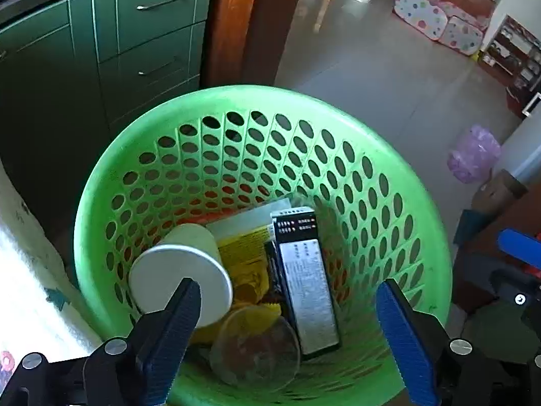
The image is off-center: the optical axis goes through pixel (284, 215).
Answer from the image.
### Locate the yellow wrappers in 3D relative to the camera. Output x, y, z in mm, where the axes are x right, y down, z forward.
(-37, 47, 298)

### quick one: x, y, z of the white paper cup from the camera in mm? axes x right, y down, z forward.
(-73, 45, 208)

